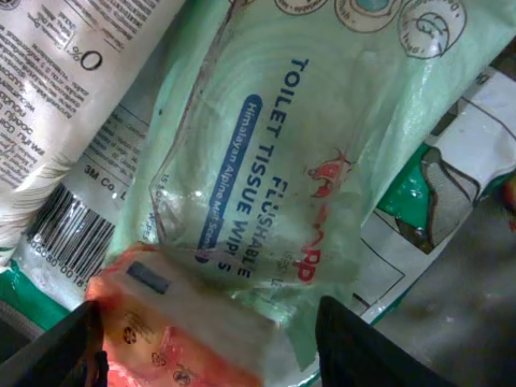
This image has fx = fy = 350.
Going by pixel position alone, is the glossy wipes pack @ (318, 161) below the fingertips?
no
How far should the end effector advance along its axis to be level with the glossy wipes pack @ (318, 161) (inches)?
~0.6 in
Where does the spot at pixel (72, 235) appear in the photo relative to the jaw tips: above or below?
above
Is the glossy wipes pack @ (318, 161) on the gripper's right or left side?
right
